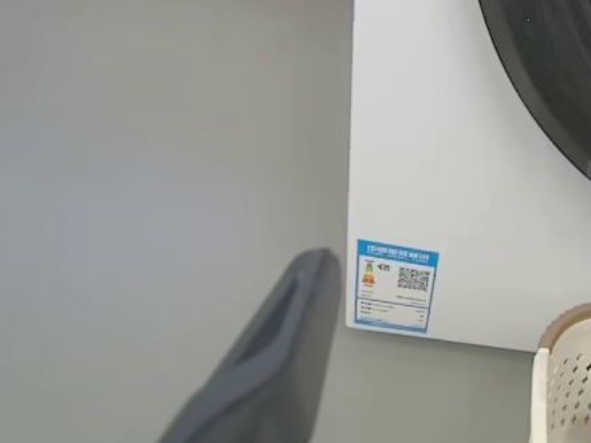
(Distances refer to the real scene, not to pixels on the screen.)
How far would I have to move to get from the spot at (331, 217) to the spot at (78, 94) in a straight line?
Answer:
about 36.3 cm
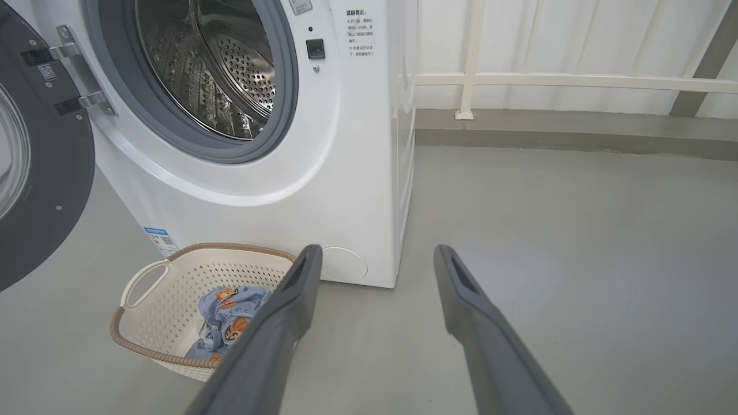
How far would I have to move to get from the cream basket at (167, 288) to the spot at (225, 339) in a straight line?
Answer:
about 18.2 cm
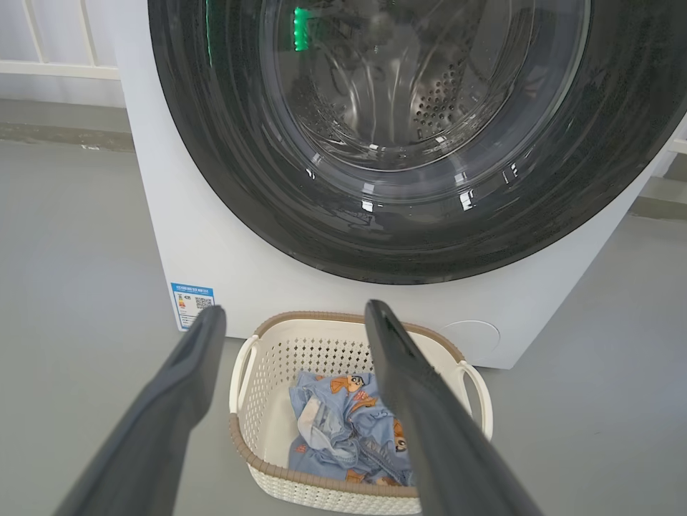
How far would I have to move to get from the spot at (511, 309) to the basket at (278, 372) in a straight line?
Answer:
about 34.8 cm
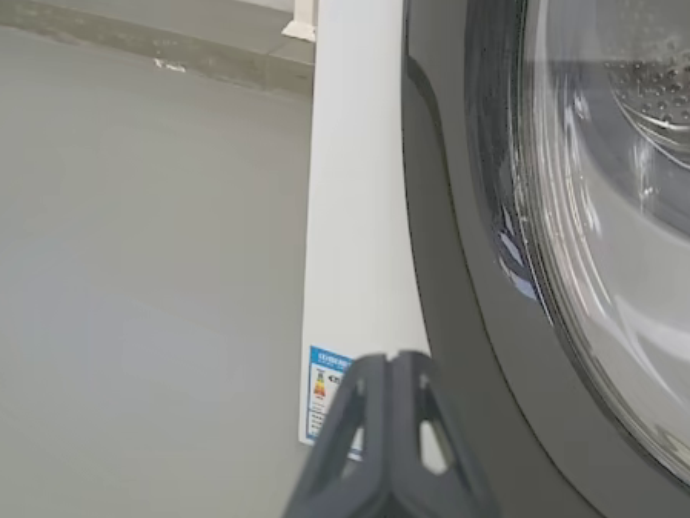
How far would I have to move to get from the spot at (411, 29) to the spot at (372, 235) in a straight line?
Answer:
about 15.2 cm
